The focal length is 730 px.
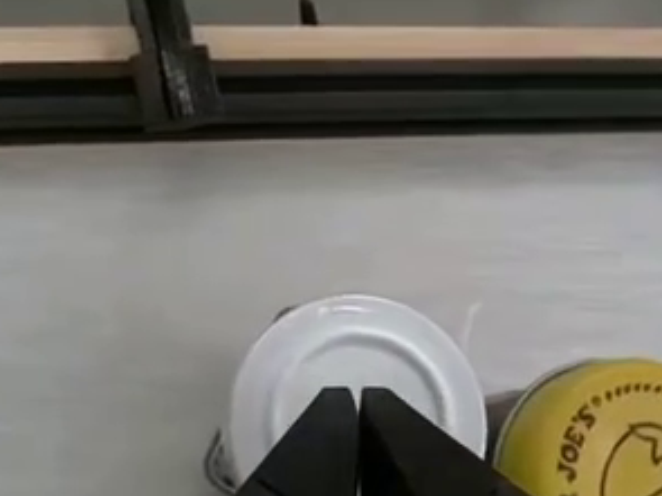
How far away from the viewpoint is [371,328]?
0.400 feet

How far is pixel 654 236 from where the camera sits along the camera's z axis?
27.2 centimetres

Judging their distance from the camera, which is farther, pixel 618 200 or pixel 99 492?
pixel 618 200

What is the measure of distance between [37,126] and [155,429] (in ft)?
0.364

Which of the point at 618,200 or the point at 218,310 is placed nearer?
the point at 218,310

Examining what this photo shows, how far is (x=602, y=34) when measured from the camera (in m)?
0.282

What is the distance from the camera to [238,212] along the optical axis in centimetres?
25.4

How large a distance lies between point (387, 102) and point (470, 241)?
0.057m

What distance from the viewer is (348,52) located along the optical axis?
10.33 inches

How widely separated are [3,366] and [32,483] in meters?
0.039

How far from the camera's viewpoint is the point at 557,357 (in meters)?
0.252

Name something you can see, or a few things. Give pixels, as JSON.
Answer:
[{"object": "white-lidded jar", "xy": [335, 373]}]

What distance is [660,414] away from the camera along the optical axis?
0.427 ft

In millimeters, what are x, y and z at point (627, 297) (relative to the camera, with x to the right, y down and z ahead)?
(105, 18, 263)

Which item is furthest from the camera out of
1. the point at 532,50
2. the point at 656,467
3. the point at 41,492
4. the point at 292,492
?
the point at 532,50

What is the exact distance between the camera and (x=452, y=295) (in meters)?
0.254

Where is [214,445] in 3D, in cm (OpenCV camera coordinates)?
(-3.7, 6.3, 22.5)

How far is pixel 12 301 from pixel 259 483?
19.1 centimetres
